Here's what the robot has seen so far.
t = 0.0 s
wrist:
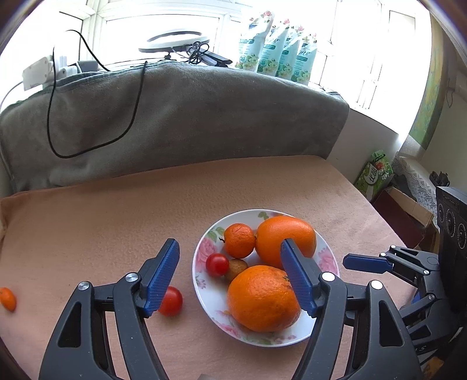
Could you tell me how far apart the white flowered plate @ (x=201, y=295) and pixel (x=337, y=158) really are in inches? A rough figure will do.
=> roughly 23 inches
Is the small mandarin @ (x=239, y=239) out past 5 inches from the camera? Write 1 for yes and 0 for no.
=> 1
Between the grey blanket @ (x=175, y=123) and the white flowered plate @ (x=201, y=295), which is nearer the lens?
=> the white flowered plate
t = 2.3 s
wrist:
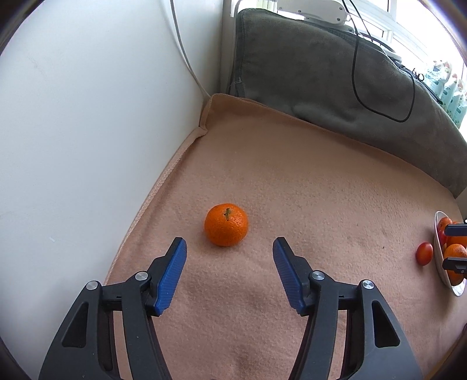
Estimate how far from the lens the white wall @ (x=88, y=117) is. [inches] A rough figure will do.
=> roughly 3 inches
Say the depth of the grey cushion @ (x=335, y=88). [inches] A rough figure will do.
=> roughly 9 inches
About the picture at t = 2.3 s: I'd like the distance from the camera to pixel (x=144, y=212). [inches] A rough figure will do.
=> roughly 6 inches
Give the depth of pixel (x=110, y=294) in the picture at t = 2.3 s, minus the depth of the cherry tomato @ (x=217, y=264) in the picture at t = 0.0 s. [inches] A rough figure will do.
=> -4 inches
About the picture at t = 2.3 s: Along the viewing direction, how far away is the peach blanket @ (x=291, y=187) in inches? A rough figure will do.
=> roughly 8 inches
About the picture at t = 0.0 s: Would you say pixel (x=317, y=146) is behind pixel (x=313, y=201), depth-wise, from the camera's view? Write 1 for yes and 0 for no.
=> 1
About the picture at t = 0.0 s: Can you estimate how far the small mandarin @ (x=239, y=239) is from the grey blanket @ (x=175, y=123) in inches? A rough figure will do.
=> roughly 8 inches
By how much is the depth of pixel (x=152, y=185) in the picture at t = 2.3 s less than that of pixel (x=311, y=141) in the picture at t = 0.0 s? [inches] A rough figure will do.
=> 10 inches
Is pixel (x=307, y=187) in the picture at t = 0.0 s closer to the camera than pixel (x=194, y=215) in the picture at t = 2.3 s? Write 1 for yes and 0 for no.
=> 0
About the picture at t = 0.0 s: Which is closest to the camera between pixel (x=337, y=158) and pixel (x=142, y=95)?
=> pixel (x=142, y=95)
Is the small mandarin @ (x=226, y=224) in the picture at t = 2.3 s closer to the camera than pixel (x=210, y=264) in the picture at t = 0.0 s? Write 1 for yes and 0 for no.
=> 1
